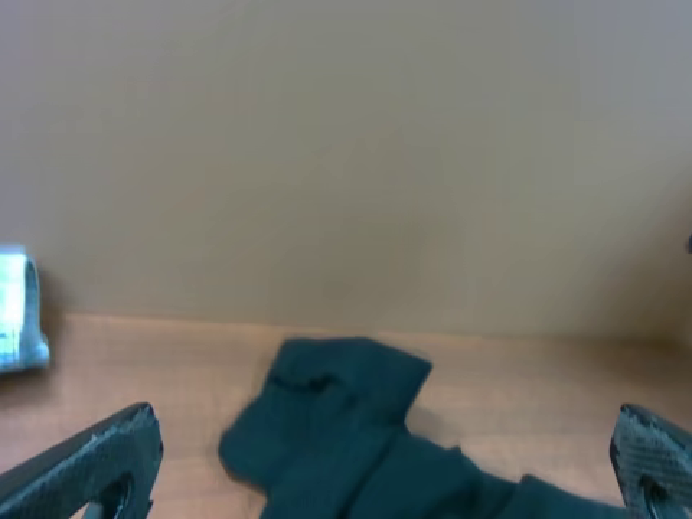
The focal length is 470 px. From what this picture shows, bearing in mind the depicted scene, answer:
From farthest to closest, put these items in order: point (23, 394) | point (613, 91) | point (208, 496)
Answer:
1. point (613, 91)
2. point (23, 394)
3. point (208, 496)

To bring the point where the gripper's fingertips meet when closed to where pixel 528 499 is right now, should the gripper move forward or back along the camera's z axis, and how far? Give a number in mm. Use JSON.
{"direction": "forward", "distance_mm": 323}

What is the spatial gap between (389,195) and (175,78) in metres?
0.284

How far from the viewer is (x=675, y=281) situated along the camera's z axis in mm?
824

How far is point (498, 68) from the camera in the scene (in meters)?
0.577

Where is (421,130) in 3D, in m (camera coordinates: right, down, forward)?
(0.097, -0.165, 0.592)

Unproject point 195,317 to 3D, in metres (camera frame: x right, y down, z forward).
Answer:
(-0.197, 0.077, 0.637)

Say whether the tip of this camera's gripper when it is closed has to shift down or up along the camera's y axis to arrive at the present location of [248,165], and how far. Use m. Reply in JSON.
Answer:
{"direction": "up", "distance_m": 0.145}

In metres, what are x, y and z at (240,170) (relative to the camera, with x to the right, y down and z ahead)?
(-0.123, -0.105, 0.566)

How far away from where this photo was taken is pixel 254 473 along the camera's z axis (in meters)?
0.405

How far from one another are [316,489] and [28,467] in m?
0.335

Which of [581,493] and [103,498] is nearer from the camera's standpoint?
[103,498]

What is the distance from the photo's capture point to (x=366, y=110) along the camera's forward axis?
22.32 inches

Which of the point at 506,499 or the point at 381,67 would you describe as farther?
the point at 381,67

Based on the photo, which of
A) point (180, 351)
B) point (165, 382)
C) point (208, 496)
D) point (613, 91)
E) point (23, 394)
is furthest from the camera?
point (613, 91)

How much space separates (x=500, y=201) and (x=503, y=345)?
0.248m

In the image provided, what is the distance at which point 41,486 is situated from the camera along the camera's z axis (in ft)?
0.222

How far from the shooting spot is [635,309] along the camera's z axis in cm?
83.3

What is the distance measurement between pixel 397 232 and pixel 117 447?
58.0 centimetres

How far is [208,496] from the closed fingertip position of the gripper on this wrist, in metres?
0.357

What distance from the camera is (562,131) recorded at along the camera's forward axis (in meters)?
0.635

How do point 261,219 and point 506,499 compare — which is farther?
point 261,219

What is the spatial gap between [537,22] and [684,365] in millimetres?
691

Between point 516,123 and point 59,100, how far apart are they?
20.97 inches

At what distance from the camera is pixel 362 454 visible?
1.341ft

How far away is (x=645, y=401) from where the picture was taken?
0.669 metres

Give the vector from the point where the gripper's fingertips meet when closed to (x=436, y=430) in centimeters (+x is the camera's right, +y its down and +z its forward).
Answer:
(9.4, 16.0, 42.7)
